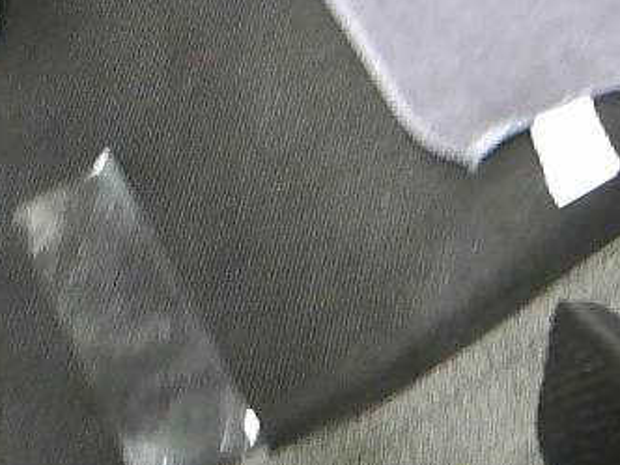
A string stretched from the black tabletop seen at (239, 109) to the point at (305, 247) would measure 3 in.
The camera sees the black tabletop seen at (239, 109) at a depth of 15 in.
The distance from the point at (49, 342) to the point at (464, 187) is 7 in.
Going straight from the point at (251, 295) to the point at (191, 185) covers 2 in.
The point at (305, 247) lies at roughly 14 in from the camera.
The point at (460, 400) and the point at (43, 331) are 35 in apart.
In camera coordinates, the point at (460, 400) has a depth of 46 in.
